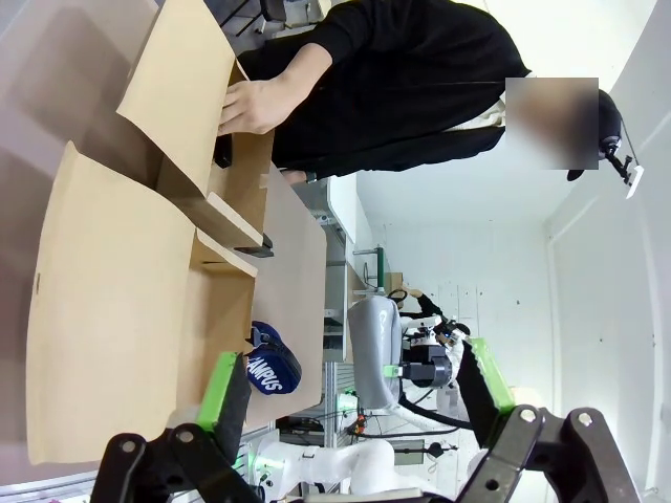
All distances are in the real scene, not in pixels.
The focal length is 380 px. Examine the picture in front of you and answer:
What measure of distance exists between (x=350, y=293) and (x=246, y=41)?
1.72 meters

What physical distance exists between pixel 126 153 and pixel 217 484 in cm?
43.8

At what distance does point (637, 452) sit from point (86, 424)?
3.03 metres

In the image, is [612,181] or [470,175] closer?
[612,181]

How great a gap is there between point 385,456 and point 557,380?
3.05m

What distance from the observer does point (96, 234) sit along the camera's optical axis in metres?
0.27

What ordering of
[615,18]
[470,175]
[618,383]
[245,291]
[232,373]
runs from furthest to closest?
1. [470,175]
2. [618,383]
3. [615,18]
4. [245,291]
5. [232,373]

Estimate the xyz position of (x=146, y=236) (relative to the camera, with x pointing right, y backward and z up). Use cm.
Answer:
(-17.8, -32.9, 2.0)

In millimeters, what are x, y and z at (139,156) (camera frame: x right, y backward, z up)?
(-248, -429, 128)

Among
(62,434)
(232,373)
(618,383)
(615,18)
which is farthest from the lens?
(618,383)

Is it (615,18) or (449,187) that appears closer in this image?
(615,18)

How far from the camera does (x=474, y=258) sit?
3.59 meters

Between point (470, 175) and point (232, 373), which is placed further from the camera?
point (470, 175)

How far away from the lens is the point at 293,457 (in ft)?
3.24

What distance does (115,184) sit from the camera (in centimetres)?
29.0

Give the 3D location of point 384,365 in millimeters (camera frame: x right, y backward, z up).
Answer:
(87, -656, -193)

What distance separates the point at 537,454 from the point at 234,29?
2391 millimetres

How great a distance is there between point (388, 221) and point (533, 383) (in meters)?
2.17

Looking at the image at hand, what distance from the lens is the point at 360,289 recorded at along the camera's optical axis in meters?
2.55

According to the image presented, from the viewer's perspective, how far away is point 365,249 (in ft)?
7.89

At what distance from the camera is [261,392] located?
0.76 m

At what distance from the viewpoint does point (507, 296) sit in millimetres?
3421

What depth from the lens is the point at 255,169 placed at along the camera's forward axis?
0.64 m
